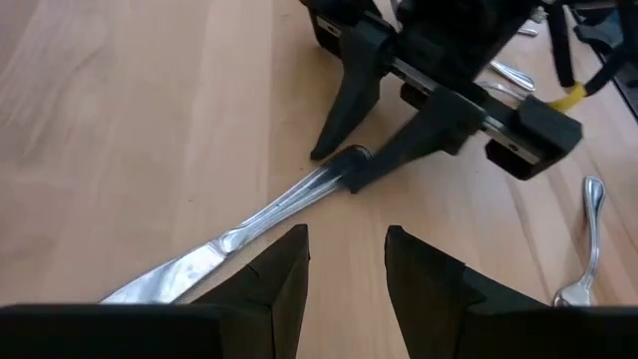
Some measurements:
the shiny silver metal spoon at (572, 295) forward offset from fingertips along the gripper's pointing direction (cm) ... 8
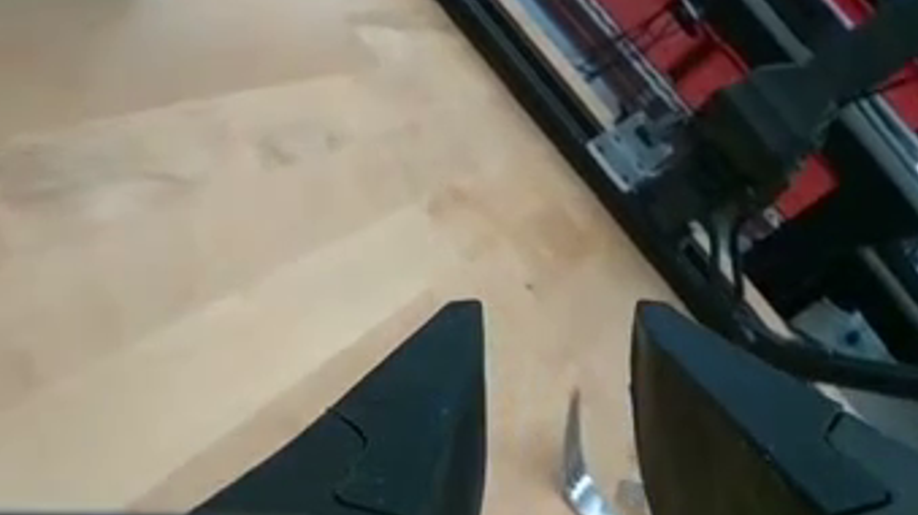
the silver fork at (594, 510) forward offset from fingertips along the gripper's pointing direction (cm) ... 27
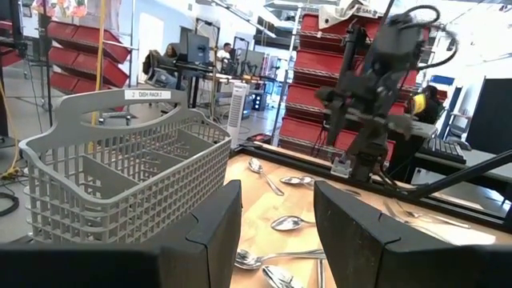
the basket at (120, 178) forward offset from fingertips along the gripper's pointing direction (cm) ... 16
